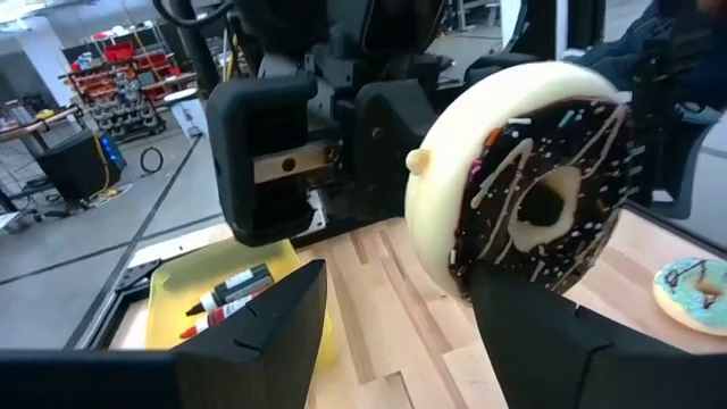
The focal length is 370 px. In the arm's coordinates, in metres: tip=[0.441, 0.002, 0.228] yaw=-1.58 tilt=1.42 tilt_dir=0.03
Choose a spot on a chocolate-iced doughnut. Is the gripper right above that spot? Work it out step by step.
Chocolate-iced doughnut: at (518, 164)
Going straight down, the gripper lands: below the image
Gap right in the image ≈ 0.035 m
Gap up in the image ≈ -0.003 m
Image right, in the arm's axes = (cos(yaw), sin(yaw)) = (cos(-1.58), sin(-1.58)) = (-0.009, -1.000)
Image up, in the arm's axes = (-sin(yaw), cos(yaw)) = (1.000, -0.009)
Move = gap right × image right + gap up × image up = 0.035 × (-0.009, -1.000) + (-0.003) × (1.000, -0.009) = (-0.003, -0.035) m
Target = tip + move = (0.441, 0.002) + (-0.003, -0.035) = (0.438, -0.033) m
Distance to move = √((-0.003)² + (-0.035)²) = 0.035 m
Lined up (within 0.02 m)? 0.035 ≥ 0.02, so no
